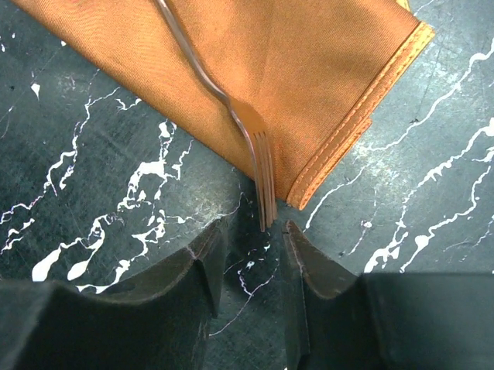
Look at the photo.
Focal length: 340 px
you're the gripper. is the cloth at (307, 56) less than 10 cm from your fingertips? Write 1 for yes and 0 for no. 1
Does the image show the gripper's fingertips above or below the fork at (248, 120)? below
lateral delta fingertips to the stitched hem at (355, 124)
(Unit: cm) right 4.6 cm
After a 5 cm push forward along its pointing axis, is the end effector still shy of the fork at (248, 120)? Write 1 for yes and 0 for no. 0
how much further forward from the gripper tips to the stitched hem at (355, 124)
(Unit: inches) 1.3 in
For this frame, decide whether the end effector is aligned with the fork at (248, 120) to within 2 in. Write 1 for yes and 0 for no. 1
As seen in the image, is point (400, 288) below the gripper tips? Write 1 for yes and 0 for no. 1
